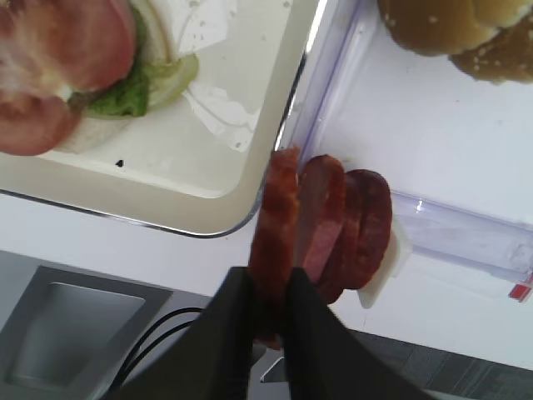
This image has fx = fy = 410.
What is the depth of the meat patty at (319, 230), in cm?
18.6
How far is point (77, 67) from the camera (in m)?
0.164
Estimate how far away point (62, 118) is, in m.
0.181
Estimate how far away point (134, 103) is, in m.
0.181
